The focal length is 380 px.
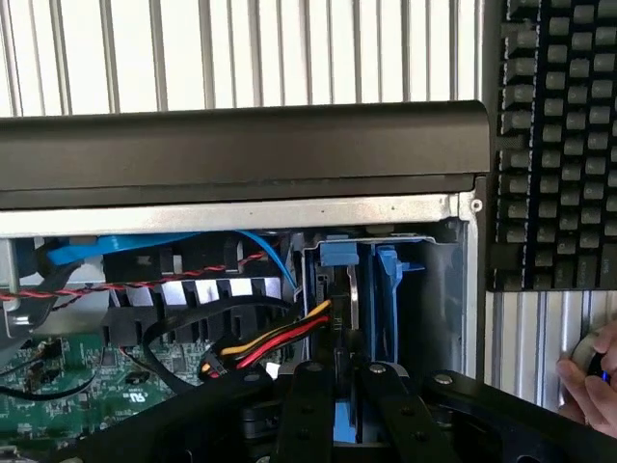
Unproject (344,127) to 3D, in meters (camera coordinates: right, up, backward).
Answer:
(0.014, 0.042, -0.148)

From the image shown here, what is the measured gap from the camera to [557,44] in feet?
0.907

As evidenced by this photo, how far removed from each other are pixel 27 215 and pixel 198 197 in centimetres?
7.0

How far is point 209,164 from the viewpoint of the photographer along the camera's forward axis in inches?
5.80

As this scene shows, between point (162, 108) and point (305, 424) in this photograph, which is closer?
point (305, 424)

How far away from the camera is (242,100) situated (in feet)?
1.046

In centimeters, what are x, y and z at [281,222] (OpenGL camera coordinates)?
(-1.0, 0.5, -15.1)

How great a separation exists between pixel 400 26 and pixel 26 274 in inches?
12.44

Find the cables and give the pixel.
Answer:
(280, 339)

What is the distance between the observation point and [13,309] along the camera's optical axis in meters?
0.163

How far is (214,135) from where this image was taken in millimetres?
147

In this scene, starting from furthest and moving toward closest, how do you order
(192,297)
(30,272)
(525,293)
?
(525,293) → (192,297) → (30,272)

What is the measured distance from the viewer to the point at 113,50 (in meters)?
0.312

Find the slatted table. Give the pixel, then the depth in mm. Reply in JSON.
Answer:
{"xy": [240, 47], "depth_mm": 315}

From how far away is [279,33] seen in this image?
0.314 meters

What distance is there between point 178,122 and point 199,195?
3.0 cm

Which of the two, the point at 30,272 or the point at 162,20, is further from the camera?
the point at 162,20

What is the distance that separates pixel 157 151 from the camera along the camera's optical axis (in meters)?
0.147

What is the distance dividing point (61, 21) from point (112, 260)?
226 mm

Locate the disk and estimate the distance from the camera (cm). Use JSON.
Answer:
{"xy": [353, 318], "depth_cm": 17.7}
